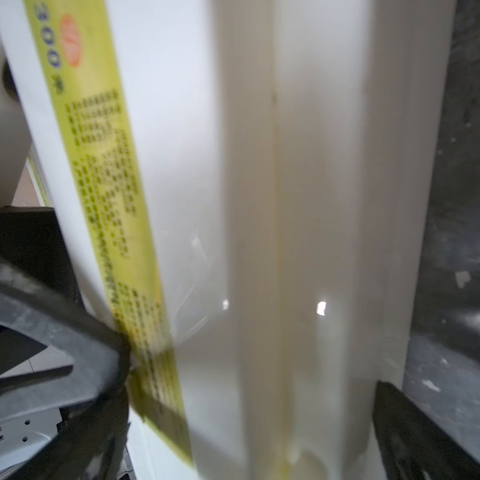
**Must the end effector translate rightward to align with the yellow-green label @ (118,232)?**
no

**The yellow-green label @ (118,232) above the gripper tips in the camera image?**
yes

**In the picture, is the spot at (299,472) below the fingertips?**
yes

